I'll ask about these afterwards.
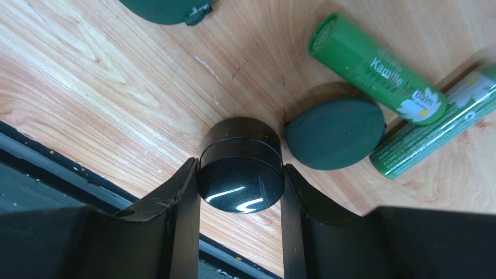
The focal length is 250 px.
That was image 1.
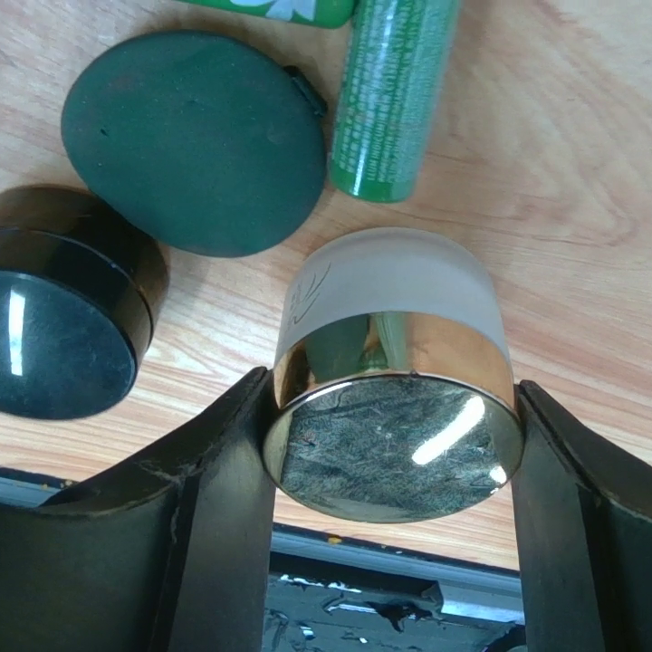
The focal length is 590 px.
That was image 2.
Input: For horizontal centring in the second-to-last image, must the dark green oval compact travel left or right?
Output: left
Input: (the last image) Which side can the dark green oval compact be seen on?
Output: left
